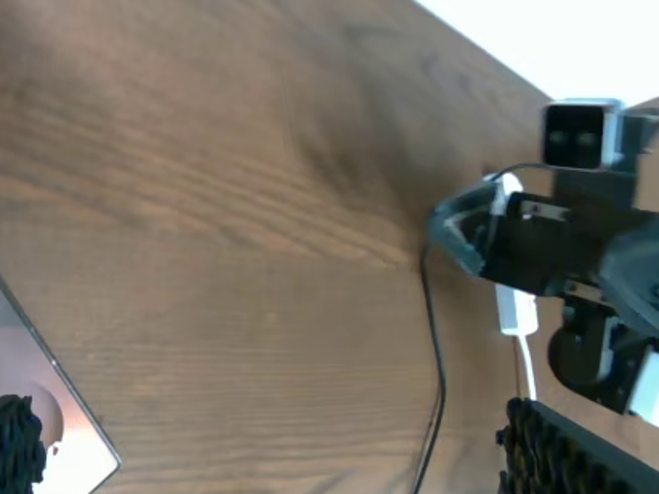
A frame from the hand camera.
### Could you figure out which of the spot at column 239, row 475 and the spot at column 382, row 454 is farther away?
The spot at column 382, row 454

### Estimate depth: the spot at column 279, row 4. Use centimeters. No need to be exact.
48 cm

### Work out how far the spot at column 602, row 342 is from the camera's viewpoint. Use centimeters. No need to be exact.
38 cm

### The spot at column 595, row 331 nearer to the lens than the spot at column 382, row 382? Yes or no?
Yes

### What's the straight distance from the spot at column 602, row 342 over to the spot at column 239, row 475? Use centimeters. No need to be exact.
27 cm

